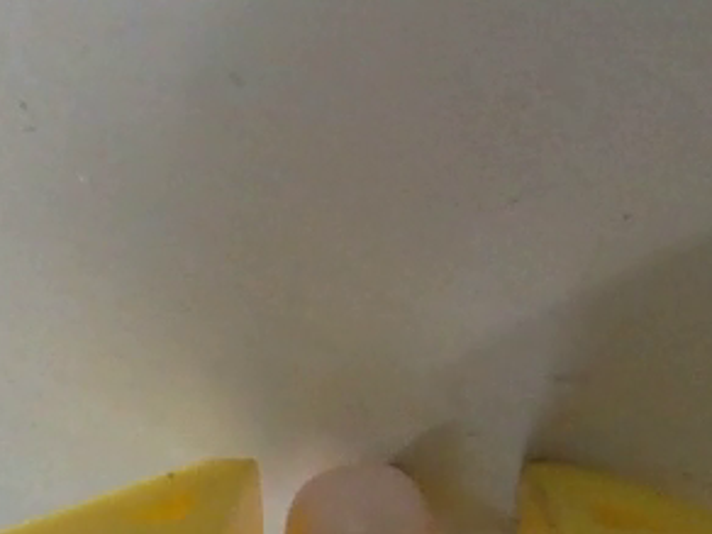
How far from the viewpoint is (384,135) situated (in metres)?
0.07

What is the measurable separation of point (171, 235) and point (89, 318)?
0.01 metres

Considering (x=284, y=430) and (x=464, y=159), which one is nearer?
(x=464, y=159)

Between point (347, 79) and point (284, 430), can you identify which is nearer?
point (347, 79)

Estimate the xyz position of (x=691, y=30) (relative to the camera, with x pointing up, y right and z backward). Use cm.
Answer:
(1.6, 2.2, -6.1)

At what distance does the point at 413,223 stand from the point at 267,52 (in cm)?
1.8

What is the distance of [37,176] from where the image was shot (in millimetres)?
81

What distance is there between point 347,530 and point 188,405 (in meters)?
0.02

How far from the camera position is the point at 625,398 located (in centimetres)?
8.3

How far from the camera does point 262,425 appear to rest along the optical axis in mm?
95

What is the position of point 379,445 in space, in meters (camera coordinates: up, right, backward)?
(-0.017, 0.002, -0.094)

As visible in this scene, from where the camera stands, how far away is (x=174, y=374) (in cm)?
9.4

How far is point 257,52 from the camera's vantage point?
69mm

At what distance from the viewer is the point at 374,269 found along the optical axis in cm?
8.0

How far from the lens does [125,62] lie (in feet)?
0.24

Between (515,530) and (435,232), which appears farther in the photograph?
(515,530)

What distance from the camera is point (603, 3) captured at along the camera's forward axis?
61 mm

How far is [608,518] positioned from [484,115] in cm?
3.5

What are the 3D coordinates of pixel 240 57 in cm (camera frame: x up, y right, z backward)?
(1.6, -0.9, -7.0)

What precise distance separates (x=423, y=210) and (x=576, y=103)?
0.60 inches
